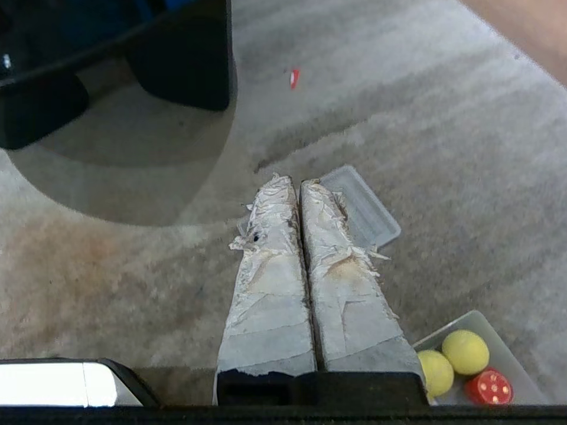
Operator: Please check if the tennis ball at column 463, row 347's width goes beyond 4.3 centimeters. Reply YES or NO.
Robot: YES
Operator: Find the distance between the tennis ball at column 463, row 347 and the camera. Measure in centimeters. Tell me briefly.
Robot: It's roughly 58.3 centimeters from the lens.
